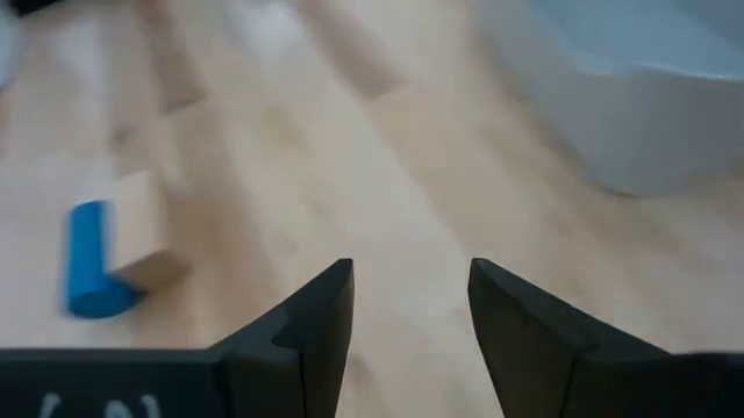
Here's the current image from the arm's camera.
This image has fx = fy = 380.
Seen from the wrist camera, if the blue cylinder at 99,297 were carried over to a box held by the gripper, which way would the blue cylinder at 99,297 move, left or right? right
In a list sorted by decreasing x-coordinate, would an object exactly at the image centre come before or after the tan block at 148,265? before
